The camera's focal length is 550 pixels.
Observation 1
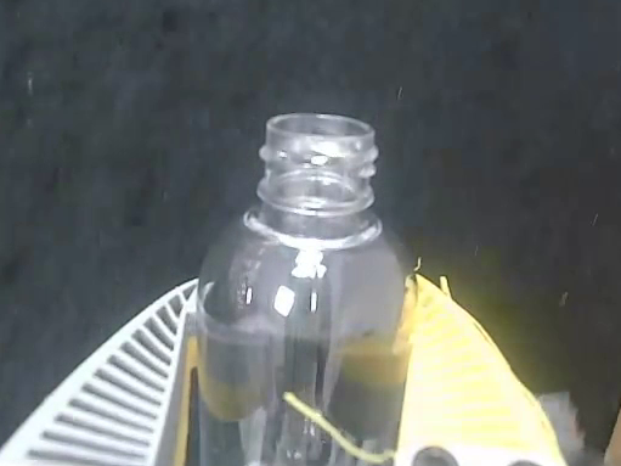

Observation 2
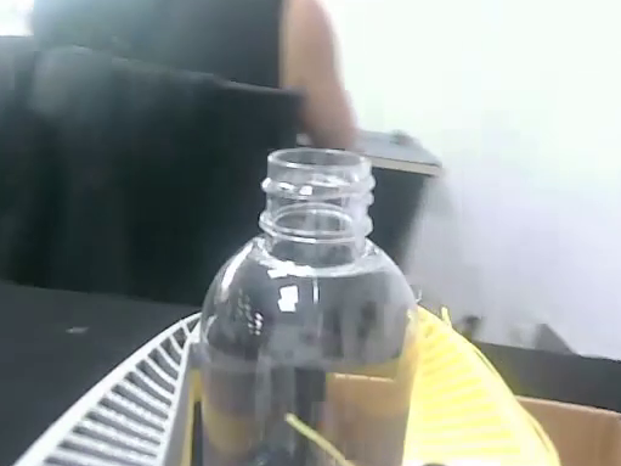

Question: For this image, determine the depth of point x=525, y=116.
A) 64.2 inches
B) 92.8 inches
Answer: A

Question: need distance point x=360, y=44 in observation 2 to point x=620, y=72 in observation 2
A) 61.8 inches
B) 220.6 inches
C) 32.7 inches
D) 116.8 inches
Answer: C

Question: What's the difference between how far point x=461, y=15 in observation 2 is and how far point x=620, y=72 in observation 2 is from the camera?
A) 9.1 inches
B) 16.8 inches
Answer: B

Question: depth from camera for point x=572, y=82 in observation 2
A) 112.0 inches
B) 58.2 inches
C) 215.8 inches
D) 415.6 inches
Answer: B

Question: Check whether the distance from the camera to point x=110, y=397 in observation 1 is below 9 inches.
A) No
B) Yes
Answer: B

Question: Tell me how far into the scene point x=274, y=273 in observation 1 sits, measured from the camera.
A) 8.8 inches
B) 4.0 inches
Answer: B

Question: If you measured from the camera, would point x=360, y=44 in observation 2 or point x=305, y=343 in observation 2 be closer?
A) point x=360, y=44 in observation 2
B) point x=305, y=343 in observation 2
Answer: B

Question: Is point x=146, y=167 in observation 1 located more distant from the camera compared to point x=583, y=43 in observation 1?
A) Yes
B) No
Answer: B

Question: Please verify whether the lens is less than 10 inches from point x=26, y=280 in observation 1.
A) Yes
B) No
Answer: A

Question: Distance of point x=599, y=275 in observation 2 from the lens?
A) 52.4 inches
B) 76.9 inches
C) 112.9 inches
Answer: A

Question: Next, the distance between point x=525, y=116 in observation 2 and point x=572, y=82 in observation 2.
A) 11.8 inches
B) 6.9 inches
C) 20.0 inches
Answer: B

